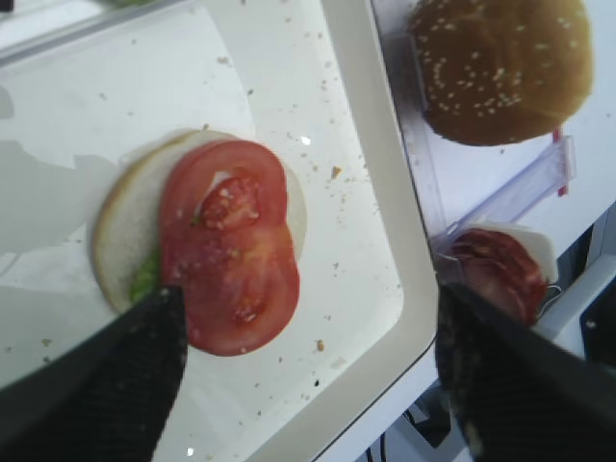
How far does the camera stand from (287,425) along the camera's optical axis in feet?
0.88

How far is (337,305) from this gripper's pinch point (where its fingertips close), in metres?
0.15

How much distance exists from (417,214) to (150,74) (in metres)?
0.15

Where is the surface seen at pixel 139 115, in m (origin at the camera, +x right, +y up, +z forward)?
(-0.068, 0.037, 0.191)

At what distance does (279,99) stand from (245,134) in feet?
0.08

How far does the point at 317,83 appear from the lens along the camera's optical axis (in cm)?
23.6

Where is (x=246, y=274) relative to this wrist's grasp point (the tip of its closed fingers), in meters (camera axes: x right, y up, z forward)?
(-0.027, 0.000, 0.078)

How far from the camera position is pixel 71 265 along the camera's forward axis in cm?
18.8

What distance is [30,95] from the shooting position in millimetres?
169

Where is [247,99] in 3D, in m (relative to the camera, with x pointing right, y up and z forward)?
(-0.028, 0.050, 0.216)

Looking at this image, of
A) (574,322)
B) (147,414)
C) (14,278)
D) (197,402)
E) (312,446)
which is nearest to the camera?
(147,414)

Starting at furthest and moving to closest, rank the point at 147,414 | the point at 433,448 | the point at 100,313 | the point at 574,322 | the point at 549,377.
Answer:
the point at 433,448 > the point at 574,322 > the point at 100,313 > the point at 147,414 > the point at 549,377

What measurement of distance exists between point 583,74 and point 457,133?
59 mm

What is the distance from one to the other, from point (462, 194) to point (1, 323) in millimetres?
267

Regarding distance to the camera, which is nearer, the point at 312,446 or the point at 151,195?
the point at 151,195

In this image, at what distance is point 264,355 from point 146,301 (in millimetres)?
155

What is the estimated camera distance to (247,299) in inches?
7.87

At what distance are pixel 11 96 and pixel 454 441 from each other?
1.585 feet

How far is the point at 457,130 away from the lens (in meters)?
0.24

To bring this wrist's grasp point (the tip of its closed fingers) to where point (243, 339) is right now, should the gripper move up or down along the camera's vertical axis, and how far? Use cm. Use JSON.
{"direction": "down", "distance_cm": 2.8}

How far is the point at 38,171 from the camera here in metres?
0.17

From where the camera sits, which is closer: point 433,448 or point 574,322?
point 574,322

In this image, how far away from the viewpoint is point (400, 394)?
32.4cm

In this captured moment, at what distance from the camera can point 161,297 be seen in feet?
0.35

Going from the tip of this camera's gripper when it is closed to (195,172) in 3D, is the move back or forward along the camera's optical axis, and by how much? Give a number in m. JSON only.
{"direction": "forward", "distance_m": 0.061}

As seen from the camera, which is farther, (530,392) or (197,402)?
(197,402)

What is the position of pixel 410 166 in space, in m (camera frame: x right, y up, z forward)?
(0.054, 0.022, 0.252)
